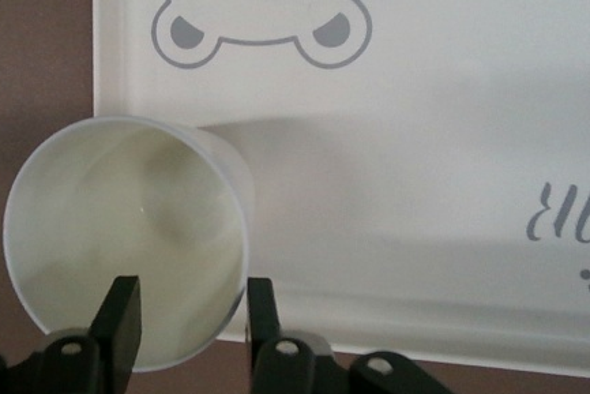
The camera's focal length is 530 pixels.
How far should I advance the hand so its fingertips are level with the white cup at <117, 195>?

2.3 inches

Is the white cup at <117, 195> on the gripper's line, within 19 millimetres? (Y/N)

N

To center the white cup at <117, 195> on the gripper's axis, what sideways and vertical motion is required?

left: 1.3 inches, then up: 1.1 inches

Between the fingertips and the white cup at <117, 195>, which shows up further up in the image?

the white cup at <117, 195>

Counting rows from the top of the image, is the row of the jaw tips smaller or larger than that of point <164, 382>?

smaller

